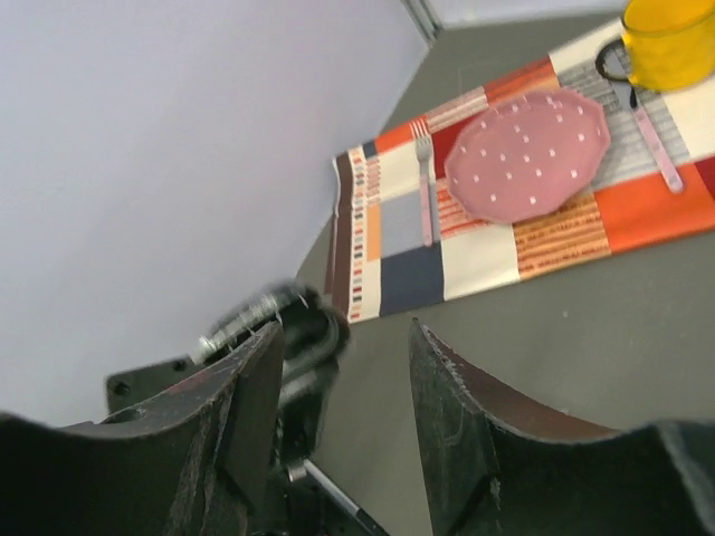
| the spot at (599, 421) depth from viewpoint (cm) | 39 |
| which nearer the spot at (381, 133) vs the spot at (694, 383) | spot at (694, 383) |
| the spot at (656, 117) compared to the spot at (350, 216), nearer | spot at (656, 117) |
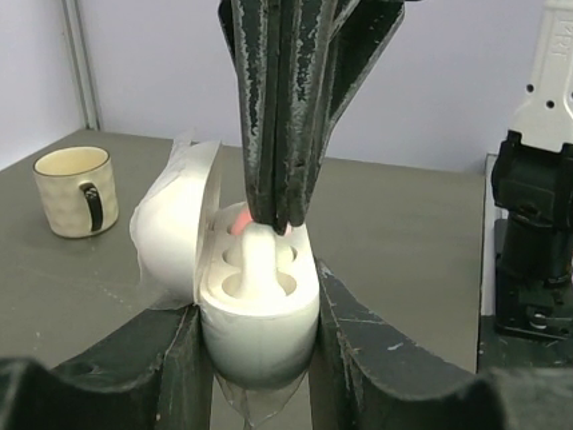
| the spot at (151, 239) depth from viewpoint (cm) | 10 |
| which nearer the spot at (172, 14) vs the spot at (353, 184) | spot at (353, 184) |
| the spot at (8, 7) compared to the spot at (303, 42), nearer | spot at (303, 42) |
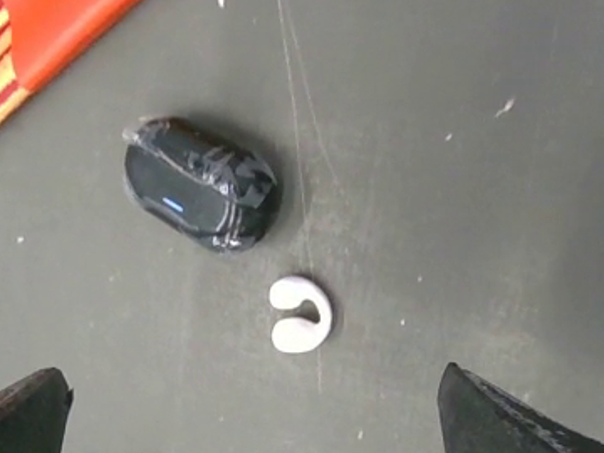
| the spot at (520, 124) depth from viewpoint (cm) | 21 |
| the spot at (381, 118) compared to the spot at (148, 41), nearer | spot at (381, 118) |
